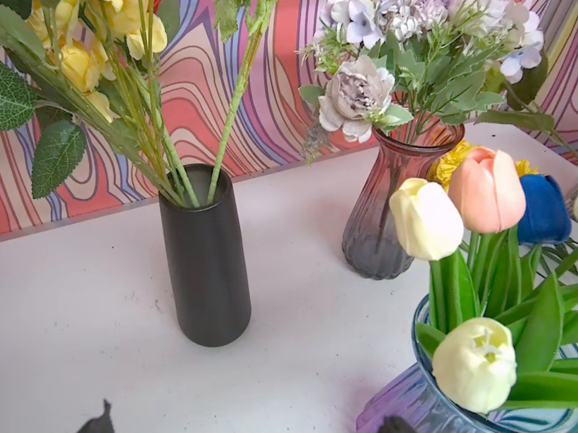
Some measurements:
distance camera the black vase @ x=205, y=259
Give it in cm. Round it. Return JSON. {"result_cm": 36}
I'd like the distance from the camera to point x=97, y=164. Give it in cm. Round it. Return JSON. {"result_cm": 59}
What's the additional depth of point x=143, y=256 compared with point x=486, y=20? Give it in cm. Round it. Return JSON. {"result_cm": 16}
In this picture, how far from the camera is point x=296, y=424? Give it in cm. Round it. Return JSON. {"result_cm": 41}
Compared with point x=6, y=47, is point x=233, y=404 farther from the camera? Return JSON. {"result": true}
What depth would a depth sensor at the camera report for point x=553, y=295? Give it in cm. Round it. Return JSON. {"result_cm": 21}
